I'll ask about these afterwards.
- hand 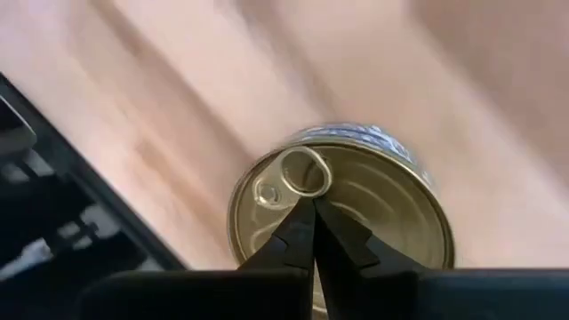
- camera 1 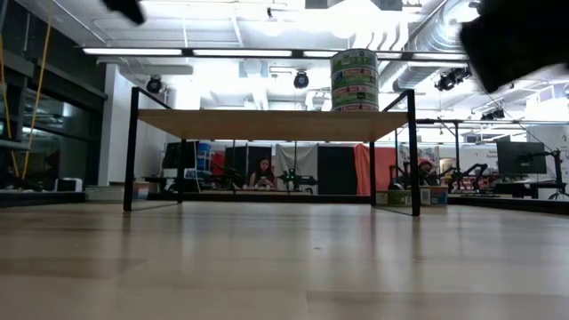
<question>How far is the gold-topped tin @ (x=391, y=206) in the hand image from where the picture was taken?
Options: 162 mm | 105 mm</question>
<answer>105 mm</answer>
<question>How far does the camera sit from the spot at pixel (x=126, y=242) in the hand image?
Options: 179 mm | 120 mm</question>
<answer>179 mm</answer>
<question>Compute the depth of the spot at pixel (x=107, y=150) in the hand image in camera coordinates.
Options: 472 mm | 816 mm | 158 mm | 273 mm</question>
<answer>158 mm</answer>
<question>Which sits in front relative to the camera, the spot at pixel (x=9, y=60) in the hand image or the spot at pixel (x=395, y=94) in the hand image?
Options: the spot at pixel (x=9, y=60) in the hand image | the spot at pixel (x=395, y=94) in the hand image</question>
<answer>the spot at pixel (x=395, y=94) in the hand image</answer>
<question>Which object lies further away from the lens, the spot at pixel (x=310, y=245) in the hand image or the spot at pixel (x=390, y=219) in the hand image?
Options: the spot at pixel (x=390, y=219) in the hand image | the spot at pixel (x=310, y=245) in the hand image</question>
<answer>the spot at pixel (x=390, y=219) in the hand image</answer>
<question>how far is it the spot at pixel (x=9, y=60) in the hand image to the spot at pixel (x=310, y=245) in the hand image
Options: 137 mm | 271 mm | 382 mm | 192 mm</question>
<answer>192 mm</answer>
